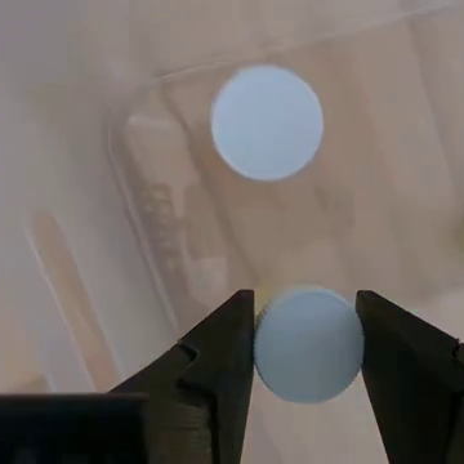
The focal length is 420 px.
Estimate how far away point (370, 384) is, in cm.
9.5
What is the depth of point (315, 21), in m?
0.158
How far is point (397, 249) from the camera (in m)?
0.180
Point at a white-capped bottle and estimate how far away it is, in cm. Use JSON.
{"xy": [308, 344], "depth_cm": 9.1}
